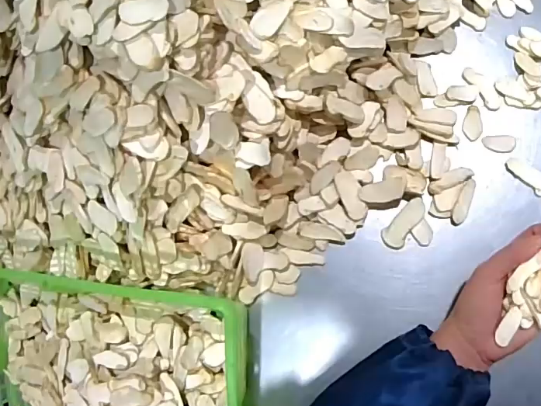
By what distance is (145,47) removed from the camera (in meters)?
0.293

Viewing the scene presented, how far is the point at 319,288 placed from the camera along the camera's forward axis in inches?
16.39

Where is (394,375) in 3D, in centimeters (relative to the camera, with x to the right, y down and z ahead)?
(9.1, 13.3, 34.3)

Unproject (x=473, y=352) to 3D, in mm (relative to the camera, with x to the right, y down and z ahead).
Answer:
(155, 118, 336)

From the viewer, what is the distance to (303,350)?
41.3 cm

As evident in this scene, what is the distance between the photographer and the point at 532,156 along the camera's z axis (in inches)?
15.32

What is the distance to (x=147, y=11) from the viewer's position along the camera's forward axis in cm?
28.6

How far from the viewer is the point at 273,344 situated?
0.422 metres

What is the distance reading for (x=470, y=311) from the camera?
338 mm

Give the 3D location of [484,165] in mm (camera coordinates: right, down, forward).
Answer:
(189, -36, 397)

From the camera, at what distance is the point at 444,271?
1.286ft

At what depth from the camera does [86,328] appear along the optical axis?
0.415 m
